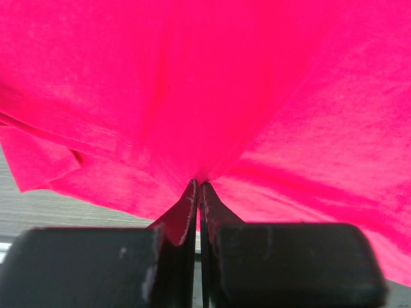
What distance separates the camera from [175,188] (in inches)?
9.58

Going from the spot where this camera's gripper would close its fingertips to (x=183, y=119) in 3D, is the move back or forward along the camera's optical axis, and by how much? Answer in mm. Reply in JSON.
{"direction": "forward", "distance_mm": 56}

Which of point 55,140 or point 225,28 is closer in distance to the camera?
point 225,28

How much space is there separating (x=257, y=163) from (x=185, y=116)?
2.95 inches

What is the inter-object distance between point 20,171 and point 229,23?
224 mm

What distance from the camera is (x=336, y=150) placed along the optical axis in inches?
8.31

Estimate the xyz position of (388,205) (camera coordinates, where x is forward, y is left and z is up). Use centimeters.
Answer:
(23.4, -17.1, -4.7)

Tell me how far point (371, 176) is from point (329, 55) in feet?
0.384

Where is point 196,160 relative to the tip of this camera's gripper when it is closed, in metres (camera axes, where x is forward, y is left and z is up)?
(0.074, 0.005, 0.014)

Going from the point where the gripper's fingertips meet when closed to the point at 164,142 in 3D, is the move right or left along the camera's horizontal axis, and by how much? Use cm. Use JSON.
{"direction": "left", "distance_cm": 3.2}

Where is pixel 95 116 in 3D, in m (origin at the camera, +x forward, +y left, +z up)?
(0.208, 0.091, 0.032)

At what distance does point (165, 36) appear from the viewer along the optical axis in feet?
0.574

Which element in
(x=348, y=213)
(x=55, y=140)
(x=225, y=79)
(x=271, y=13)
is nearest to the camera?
(x=271, y=13)

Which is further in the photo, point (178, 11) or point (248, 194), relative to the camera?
point (248, 194)

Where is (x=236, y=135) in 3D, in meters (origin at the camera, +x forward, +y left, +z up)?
(0.209, -0.025, 0.016)

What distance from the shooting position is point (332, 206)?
0.237m

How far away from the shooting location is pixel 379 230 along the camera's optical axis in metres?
0.249

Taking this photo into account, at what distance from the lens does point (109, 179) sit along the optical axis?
0.806ft

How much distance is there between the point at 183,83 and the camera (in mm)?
191

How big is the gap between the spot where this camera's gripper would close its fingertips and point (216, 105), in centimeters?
7.6

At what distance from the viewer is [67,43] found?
182 mm

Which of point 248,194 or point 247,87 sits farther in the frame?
point 248,194

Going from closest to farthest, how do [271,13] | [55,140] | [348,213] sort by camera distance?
[271,13]
[55,140]
[348,213]

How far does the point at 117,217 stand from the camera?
0.274 m

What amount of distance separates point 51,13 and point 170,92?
9.7 cm

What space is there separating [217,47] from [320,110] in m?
0.092

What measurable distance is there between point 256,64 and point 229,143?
0.218 ft
